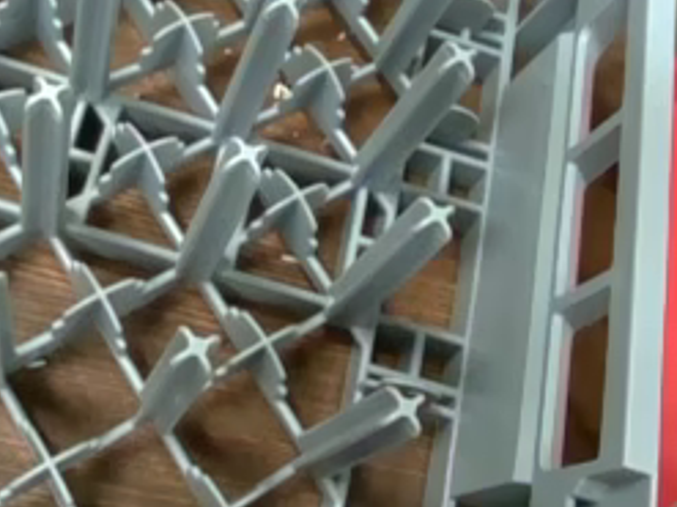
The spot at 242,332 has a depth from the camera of 27.9 cm.
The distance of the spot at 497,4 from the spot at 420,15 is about 7.4 cm.
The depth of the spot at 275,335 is 28.8 cm.
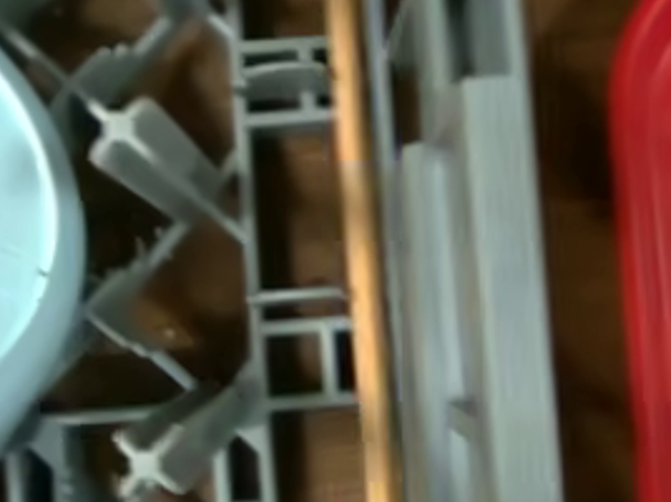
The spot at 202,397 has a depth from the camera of 19.2 cm.
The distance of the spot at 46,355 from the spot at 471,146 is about 8.3 cm.
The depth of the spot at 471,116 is 12.2 cm.
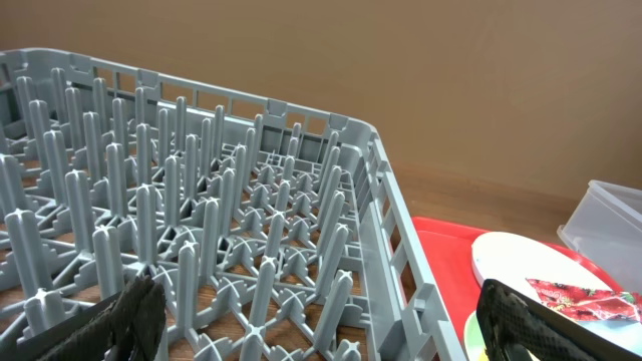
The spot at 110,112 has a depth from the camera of 45.4 cm.
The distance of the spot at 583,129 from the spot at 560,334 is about 73.9 cm.
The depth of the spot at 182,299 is 22.3 cm.
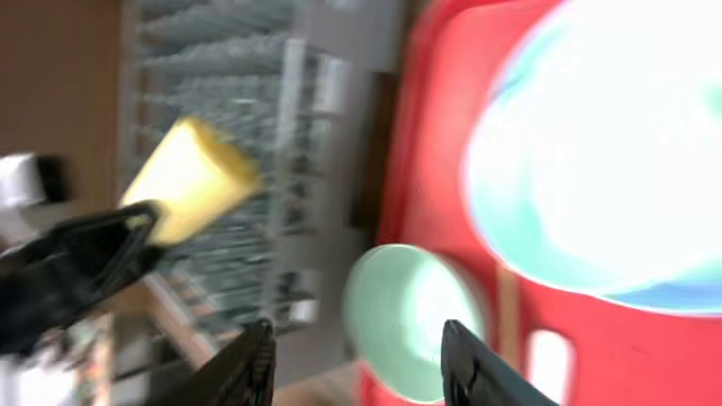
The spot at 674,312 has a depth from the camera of 18.5 cm.
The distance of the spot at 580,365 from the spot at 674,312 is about 7.2 cm.
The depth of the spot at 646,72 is 20.5 cm.
